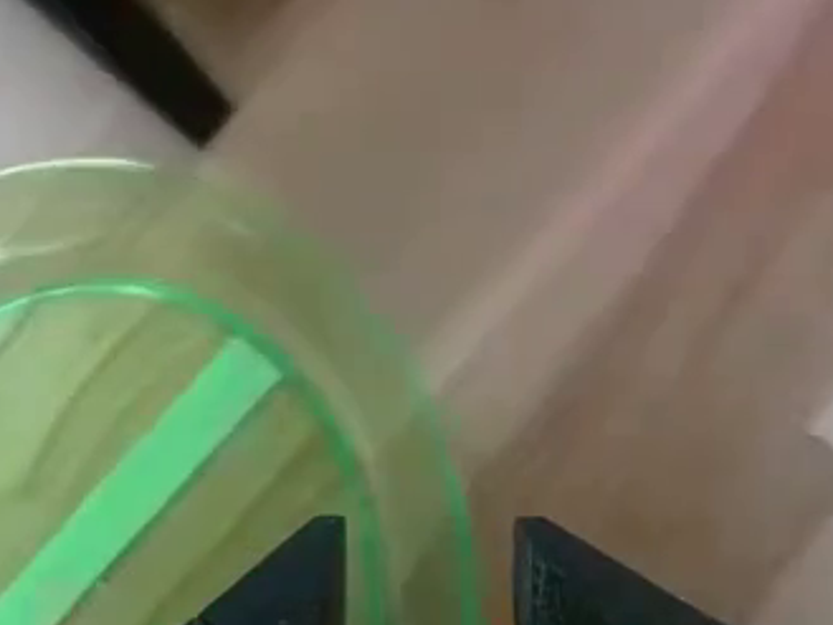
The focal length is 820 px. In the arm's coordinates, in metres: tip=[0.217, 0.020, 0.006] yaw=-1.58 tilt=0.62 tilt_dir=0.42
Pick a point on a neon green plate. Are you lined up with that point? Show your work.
Neon green plate: at (56, 456)
Going straight down, the gripper lands at: (479, 560)
Error right in the image ~ -0.084 m
Error up in the image ~ 0.021 m
Image right, in the arm's axes = (cos(yaw), sin(yaw)) = (cos(-1.58), sin(-1.58)) = (-0.009, -1.000)
Image up, in the arm's axes = (-sin(yaw), cos(yaw)) = (1.000, -0.009)
Move = error right * image right + error up * image up = -0.084 * (-0.009, -1.000) + 0.021 * (1.000, -0.009) = (0.022, 0.084) m
New position = tip + move = (0.217, 0.020) + (0.022, 0.084) = (0.239, 0.104) m
Distance to move = sqrt(0.022**2 + 0.084**2) = 0.087 m
Lined up (within 0.02 m)? 0.087 >= 0.02, so no
